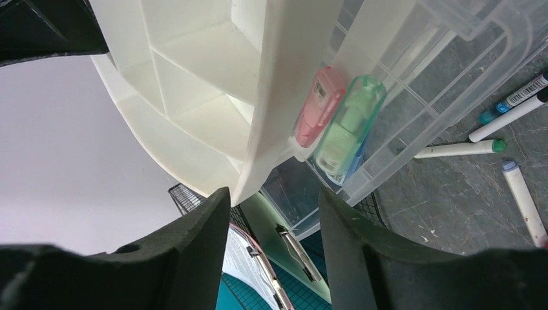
fingertip plane to the blue pen @ (512, 98): 10.3 cm
TCP lateral offset to the blue pen @ (512, 98): 19.9 cm right
